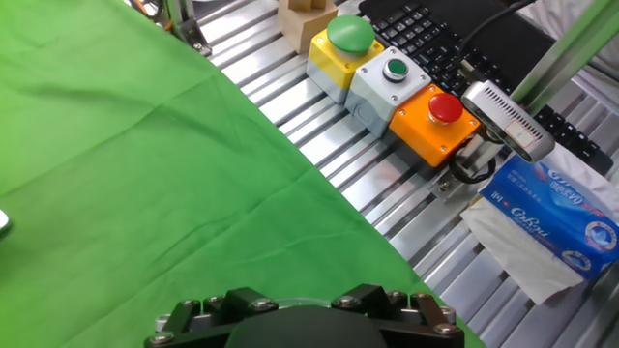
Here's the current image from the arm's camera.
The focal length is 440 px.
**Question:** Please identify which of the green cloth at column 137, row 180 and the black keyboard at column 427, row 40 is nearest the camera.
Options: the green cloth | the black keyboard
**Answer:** the green cloth

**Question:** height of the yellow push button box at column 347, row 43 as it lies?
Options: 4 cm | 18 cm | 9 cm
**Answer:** 9 cm

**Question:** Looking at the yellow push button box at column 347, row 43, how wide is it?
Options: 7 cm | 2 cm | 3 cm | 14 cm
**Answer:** 7 cm

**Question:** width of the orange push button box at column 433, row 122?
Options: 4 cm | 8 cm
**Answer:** 8 cm

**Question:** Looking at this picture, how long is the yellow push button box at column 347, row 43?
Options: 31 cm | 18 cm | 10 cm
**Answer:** 10 cm

